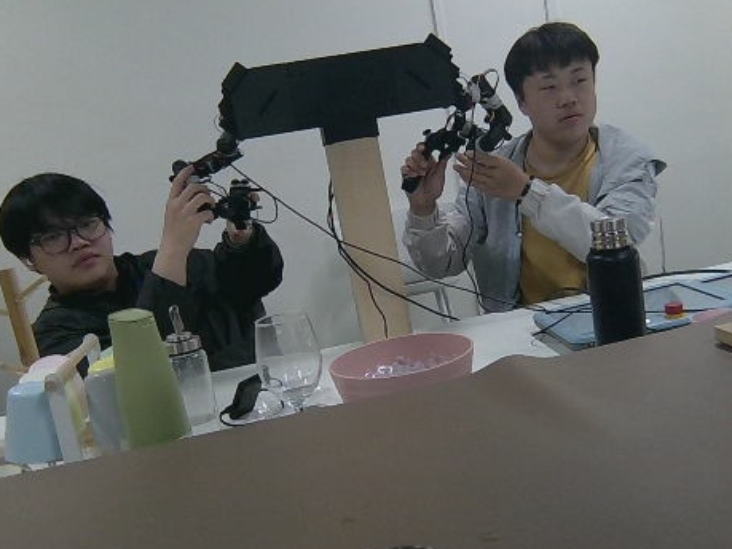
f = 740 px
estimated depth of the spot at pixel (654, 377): 0.7 m.
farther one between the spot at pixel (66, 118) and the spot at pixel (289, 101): The spot at pixel (66, 118).
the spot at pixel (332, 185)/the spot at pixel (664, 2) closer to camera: The spot at pixel (332, 185).
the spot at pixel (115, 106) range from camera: 2.6 m.
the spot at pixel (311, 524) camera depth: 0.5 m.
